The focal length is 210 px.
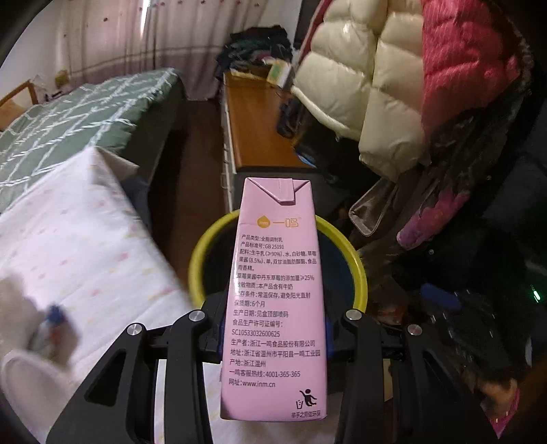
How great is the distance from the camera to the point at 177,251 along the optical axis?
1040 mm

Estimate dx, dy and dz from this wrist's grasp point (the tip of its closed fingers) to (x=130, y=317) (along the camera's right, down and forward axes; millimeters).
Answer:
(-123, 46, 10)

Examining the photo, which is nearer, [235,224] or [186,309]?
[186,309]

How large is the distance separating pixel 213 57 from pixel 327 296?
283.2 cm

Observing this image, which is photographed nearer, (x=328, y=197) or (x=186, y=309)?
(x=186, y=309)

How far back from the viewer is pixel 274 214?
110 millimetres

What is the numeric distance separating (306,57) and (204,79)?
7.798 ft

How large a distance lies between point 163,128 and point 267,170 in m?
0.986

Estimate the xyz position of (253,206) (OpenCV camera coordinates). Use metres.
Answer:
(-0.010, -0.010, 0.113)

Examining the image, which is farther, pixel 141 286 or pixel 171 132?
pixel 171 132

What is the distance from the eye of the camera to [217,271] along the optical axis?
0.279 metres

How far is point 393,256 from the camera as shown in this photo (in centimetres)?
41.1

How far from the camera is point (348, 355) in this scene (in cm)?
6.3

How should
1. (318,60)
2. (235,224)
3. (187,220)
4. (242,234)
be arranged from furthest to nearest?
(187,220), (318,60), (235,224), (242,234)

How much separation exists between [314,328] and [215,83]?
286.3 cm

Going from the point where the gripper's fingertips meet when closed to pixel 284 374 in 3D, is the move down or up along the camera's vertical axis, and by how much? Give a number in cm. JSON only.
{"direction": "down", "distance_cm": 1.8}

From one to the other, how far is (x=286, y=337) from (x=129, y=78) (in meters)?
2.106

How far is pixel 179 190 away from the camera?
1.313 metres

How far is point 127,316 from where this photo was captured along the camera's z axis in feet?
0.460

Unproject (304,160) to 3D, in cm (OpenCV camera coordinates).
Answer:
(10.8, -21.0, 65.6)

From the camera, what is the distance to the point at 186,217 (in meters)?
1.188

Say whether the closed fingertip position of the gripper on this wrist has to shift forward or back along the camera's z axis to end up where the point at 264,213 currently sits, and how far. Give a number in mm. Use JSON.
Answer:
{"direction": "back", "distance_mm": 20}

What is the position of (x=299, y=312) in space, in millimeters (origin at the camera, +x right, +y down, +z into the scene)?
(11, 34, 77)

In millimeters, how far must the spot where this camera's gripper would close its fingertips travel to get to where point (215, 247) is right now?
164

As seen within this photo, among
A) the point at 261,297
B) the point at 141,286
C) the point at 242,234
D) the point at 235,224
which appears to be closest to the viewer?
the point at 261,297

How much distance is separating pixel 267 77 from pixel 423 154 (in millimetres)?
1506

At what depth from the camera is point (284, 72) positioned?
1204mm
